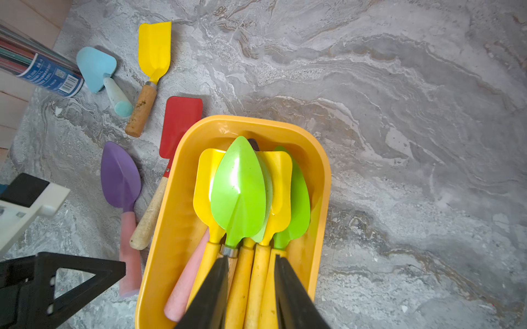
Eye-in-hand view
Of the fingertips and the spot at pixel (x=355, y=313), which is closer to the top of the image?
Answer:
The fingertips
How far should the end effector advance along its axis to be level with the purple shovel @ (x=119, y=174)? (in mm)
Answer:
194 mm
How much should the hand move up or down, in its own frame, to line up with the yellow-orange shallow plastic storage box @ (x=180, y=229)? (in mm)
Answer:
77 mm down
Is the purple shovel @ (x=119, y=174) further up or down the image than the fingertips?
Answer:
Up
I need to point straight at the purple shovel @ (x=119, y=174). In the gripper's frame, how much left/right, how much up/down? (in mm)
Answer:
217 mm to the left and 61 mm down
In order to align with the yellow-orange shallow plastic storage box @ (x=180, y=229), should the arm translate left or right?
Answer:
Left
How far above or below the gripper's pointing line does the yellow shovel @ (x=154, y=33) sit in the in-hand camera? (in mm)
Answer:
131 mm up
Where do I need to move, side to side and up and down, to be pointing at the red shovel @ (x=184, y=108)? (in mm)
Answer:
106 mm to the left and 31 mm up
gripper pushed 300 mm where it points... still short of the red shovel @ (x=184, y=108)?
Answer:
No
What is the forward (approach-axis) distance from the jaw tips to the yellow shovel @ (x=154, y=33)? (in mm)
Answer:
304 mm
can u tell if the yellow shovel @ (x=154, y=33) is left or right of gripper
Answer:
Left
